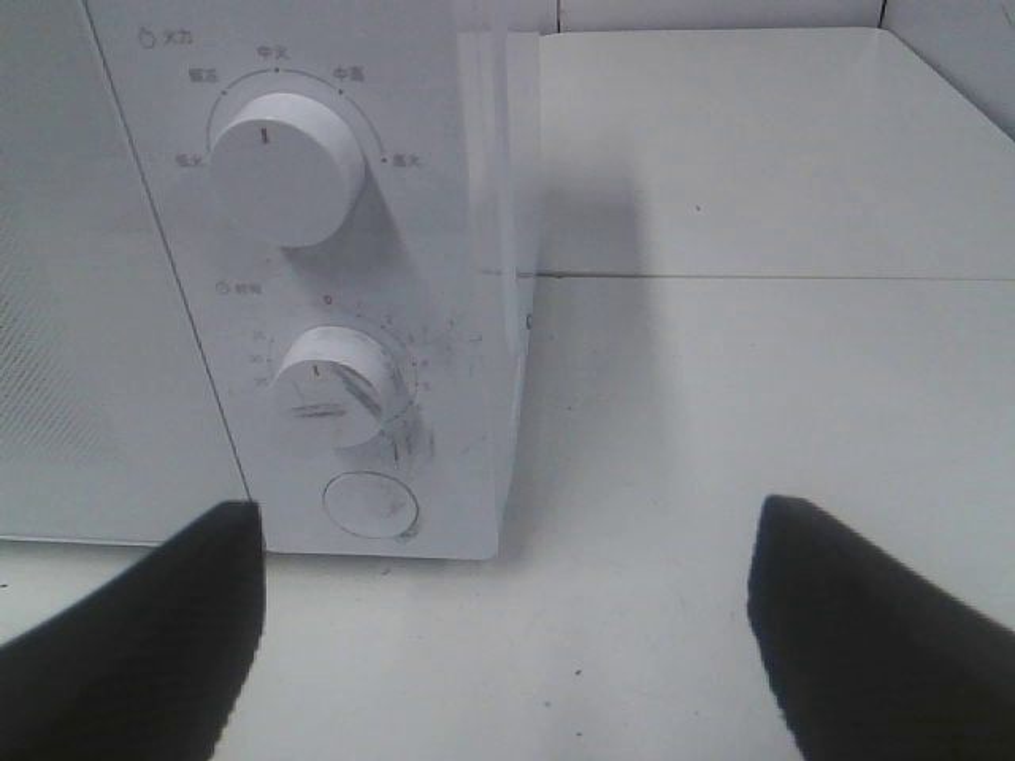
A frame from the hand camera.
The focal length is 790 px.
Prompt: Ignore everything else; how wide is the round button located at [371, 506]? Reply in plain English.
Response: Edge to edge, the round button located at [371, 506] spans 1.4 inches.

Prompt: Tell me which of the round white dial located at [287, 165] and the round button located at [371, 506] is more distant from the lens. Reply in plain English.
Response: Of the pair the round white dial located at [287, 165] and the round button located at [371, 506], the one farther out is the round button.

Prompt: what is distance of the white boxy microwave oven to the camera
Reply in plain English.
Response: The white boxy microwave oven sits 8.2 inches from the camera.

